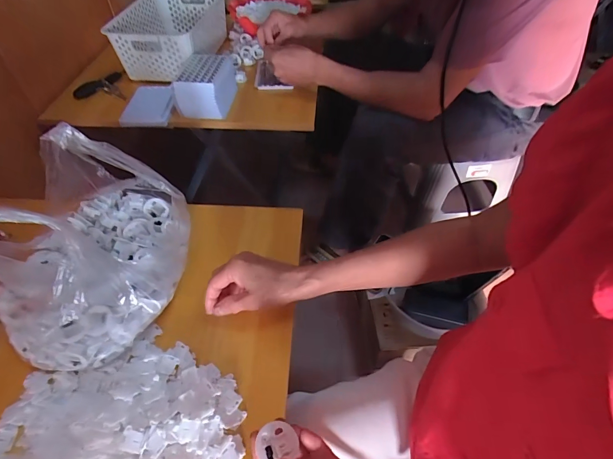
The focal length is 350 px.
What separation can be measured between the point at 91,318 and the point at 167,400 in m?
0.12

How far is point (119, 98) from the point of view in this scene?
793mm

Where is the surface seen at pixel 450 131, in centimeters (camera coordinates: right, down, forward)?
(30.8, -21.0, 76.1)

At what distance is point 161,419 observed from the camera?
1.126 ft

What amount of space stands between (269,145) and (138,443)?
990 millimetres

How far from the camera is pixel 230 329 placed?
1.417ft

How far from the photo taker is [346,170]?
2.584ft

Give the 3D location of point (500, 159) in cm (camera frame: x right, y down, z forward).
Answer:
(50.8, -18.4, 93.5)

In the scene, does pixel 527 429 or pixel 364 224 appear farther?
pixel 364 224

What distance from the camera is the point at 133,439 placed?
328mm

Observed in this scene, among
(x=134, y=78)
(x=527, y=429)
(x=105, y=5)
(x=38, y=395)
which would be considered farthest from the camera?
(x=105, y=5)

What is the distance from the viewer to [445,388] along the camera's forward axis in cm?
34.0

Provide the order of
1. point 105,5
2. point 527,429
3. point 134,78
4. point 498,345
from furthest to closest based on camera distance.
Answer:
point 105,5
point 134,78
point 498,345
point 527,429

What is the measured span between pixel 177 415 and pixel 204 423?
0.03m

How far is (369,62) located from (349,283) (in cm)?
89.5

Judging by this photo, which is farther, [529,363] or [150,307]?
[150,307]

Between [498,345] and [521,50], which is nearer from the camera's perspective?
[498,345]

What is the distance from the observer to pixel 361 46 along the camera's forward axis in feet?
3.28

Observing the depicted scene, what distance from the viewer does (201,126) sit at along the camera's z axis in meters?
0.74

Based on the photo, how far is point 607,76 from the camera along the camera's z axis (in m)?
0.23

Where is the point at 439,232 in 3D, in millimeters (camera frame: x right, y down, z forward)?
(143, 4, 382)

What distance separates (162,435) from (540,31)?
87.8 centimetres

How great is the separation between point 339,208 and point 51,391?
26.19 inches
